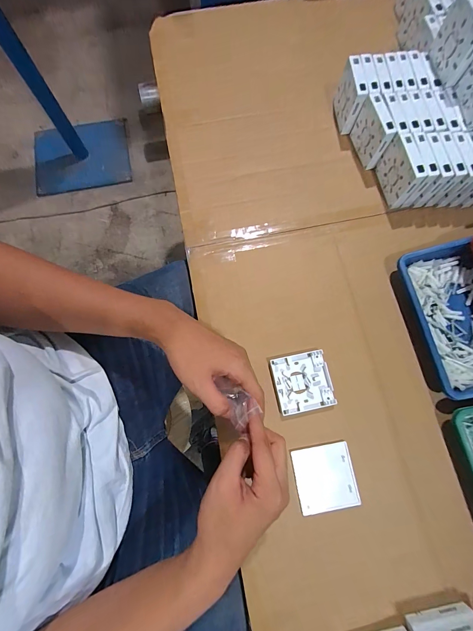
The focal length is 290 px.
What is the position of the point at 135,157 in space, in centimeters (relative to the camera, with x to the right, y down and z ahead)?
(-49.5, -77.9, 143.4)

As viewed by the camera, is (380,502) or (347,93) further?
(347,93)

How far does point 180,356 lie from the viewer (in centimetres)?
32.7

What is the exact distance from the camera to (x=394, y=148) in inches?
19.99

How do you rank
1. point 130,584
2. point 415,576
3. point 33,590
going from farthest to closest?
point 415,576, point 130,584, point 33,590

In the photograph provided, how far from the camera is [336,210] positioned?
0.549 meters

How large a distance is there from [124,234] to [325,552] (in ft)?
4.347

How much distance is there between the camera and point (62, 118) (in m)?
1.251

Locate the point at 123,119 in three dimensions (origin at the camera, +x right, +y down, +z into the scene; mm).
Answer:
(-601, -1041, 1555)

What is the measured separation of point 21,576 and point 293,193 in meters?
0.618

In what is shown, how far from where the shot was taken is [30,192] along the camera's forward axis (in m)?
1.404

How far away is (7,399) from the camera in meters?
0.246

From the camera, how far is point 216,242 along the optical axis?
0.528m

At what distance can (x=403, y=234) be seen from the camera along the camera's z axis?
1.766ft

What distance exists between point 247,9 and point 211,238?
60.6cm

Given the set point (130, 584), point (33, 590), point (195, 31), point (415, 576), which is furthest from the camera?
point (195, 31)

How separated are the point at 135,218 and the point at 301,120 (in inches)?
37.87

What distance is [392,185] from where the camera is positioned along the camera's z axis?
0.532 meters

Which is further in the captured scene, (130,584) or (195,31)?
(195,31)

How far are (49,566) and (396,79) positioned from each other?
0.824 m

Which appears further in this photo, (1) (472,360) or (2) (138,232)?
(2) (138,232)

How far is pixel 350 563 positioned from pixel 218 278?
1.546 ft

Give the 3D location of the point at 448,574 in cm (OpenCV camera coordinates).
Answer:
(29.2, 35.6, 40.2)
